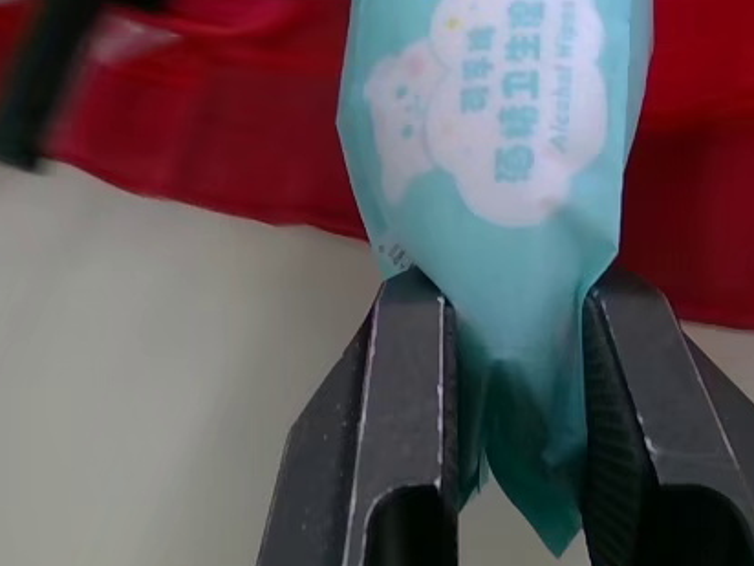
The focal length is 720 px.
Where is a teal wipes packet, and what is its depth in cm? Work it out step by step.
Location: (498, 50)
Endpoints: (357, 199), (620, 232)
Size in pixels = sqrt((620 - 357)**2 + (232 - 199)**2) = 265 px
Real size ~ 3.4 cm
Depth = focal length * real size / size in pixels = 720 * 3.4 / 265 = 9.2 cm
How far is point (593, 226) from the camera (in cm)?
7.9
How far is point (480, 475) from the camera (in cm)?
8.0
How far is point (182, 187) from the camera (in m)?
0.197
